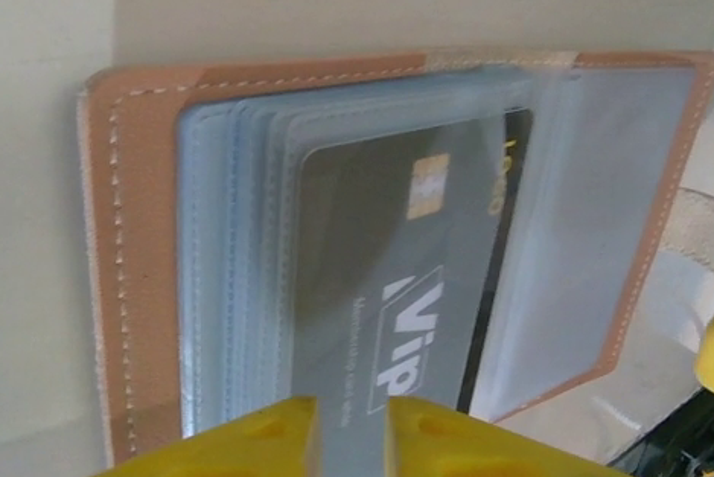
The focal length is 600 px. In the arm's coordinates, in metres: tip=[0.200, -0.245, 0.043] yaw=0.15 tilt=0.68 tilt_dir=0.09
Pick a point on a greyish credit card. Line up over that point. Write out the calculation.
Greyish credit card: pixel (399, 211)
Going straight down, the gripper lands at: (301, 377)
Offset right in the picture: about 0.021 m
Offset up in the picture: about 0.026 m
Picture right, in the arm's axes = (cos(yaw), sin(yaw)) = (cos(0.15), sin(0.15)) = (0.989, 0.149)
Picture up, in the arm's axes = (-sin(yaw), cos(yaw)) = (-0.149, 0.989)
Move = offset right * picture right + offset up * picture up = 0.021 * (0.989, 0.149) + 0.026 * (-0.149, 0.989) = (0.017, 0.029) m
Goal = tip + move = (0.200, -0.245) + (0.017, 0.029) = (0.217, -0.216) m
Distance to move = sqrt(0.017^2 + 0.029^2) = 0.034 m
Lined up to begin with (within 0.02 m)? 0.034 >= 0.02, so no
